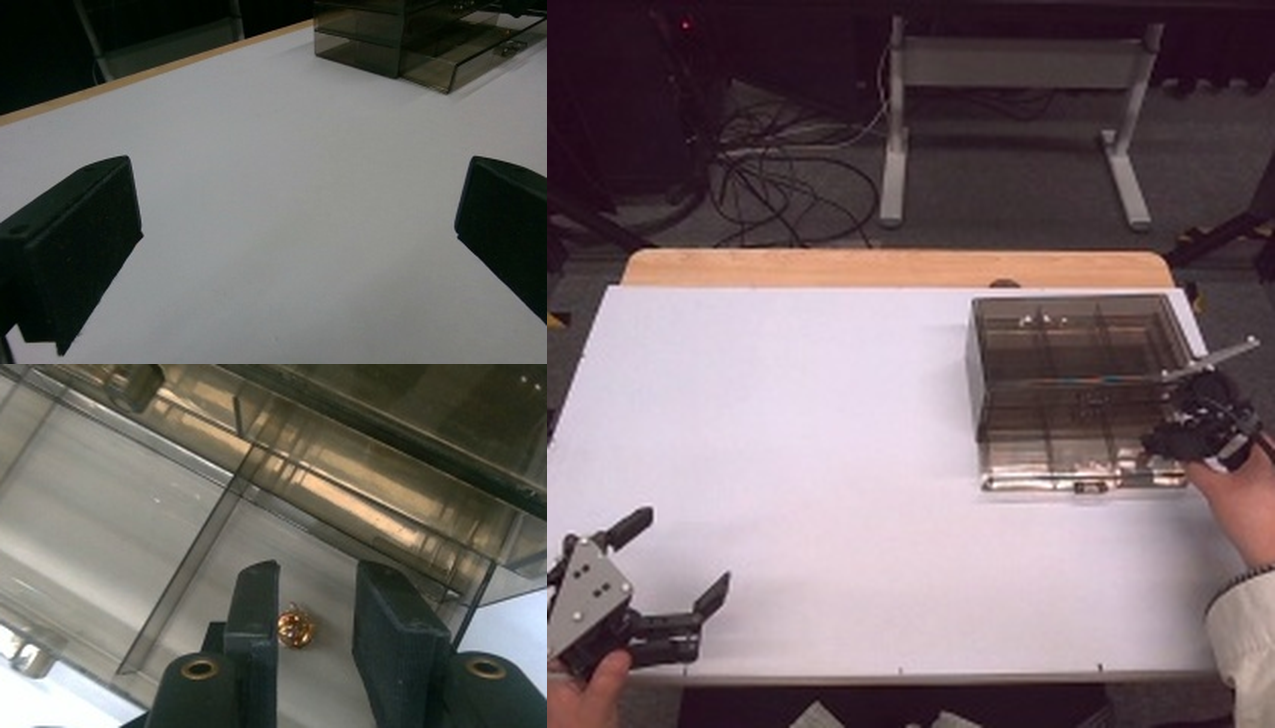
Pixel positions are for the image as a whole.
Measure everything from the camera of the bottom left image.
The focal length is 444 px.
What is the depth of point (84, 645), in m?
0.14
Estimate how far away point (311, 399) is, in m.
0.08
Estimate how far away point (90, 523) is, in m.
0.14
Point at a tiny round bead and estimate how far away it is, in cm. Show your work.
Position in the image: (293, 629)
Edges: (296, 605), (296, 647)
Apparent size = 647 - 605 = 42 px
Actual size: about 1.3 cm
Depth = focal length * actual size / apparent size = 444 * 1.3 / 42 = 13.7 cm
